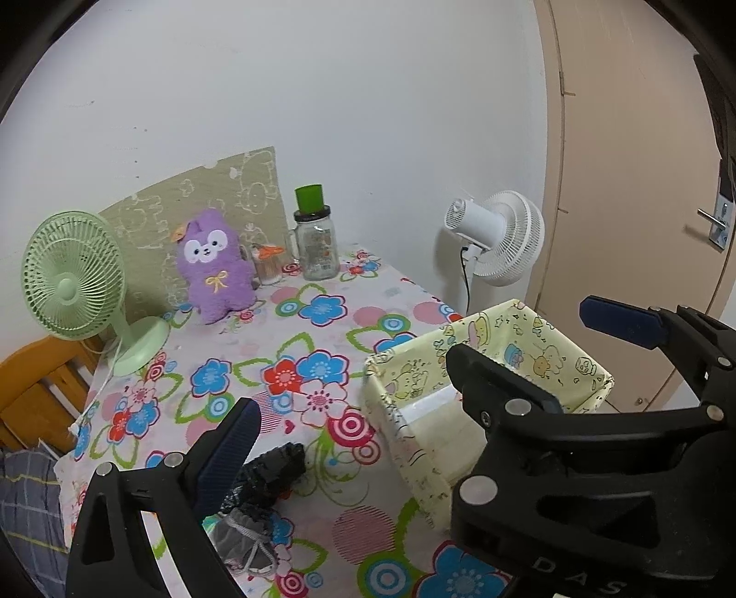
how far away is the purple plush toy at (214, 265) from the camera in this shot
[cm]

around 46.3 cm

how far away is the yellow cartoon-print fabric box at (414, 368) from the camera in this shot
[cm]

around 27.0 cm

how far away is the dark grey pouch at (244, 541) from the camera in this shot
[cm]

around 16.8 cm

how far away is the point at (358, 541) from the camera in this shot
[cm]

around 19.9 cm

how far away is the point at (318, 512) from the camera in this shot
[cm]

around 22.4 cm

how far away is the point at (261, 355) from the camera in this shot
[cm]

around 40.8 cm

